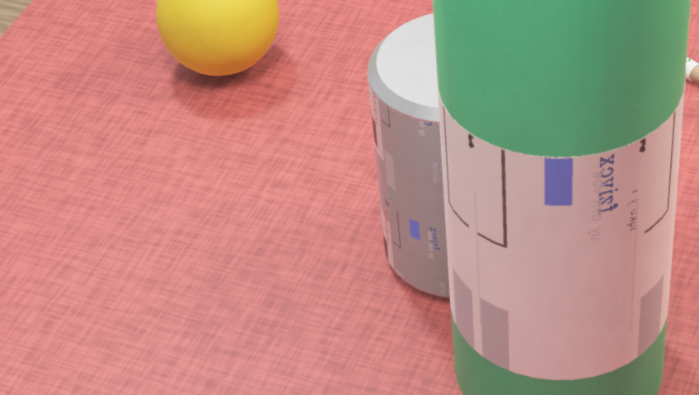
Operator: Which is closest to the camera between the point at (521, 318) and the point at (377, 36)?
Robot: the point at (521, 318)
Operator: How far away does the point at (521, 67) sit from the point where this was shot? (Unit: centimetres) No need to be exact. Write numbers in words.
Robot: fifty-one centimetres
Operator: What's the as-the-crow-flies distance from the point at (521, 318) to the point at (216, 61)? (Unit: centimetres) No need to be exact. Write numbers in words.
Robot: twenty-seven centimetres
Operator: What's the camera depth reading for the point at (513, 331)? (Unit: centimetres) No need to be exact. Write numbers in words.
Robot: sixty centimetres
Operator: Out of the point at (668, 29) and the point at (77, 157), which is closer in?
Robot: the point at (668, 29)
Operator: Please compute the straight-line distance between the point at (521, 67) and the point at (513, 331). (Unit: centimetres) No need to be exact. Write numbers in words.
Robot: thirteen centimetres
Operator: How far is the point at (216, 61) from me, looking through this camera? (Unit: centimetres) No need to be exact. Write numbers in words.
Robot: eighty-one centimetres
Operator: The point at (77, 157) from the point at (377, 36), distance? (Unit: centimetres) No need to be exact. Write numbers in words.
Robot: seventeen centimetres
